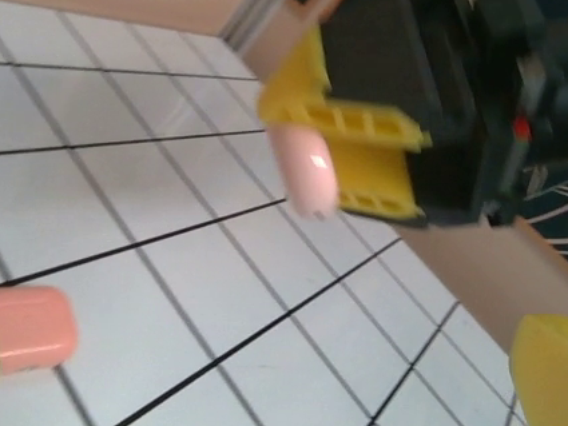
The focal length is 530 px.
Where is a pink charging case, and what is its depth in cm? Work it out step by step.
Location: (36, 335)
Edges: (13, 288), (25, 369)
Apparent size = sqrt((25 - 13)^2 + (369 - 288)^2) = 82 px
Actual size: about 4.2 cm
Depth = focal length * actual size / apparent size = 530 * 4.2 / 82 = 27.1 cm
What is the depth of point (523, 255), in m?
0.665
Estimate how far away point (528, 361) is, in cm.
8.9
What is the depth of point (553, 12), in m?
0.634
